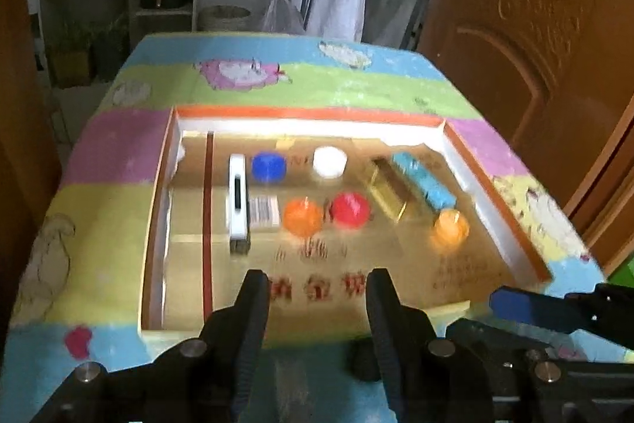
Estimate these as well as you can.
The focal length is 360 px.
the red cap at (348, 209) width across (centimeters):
3.1
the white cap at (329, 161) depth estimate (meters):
0.326
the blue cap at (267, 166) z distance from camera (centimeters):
30.2
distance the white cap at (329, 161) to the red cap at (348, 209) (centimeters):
6.2
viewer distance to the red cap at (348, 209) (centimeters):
28.1
